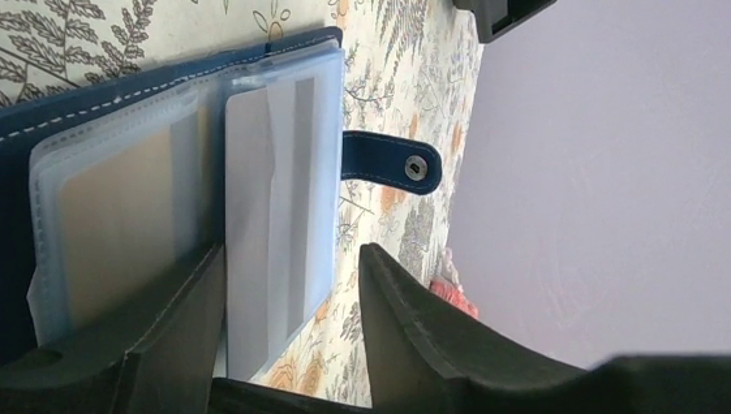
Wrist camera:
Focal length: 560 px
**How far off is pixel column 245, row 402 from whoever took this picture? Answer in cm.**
The camera is 13.6 cm from pixel column 245, row 402.

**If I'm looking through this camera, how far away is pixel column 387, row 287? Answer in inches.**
Roughly 4.3 in from the viewpoint.

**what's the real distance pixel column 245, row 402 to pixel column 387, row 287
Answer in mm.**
Around 54 mm, point to point.

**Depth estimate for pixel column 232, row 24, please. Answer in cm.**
The camera is 14.1 cm from pixel column 232, row 24.

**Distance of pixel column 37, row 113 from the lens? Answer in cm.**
Estimated at 8.4 cm.

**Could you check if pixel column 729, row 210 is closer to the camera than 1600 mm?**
Yes.

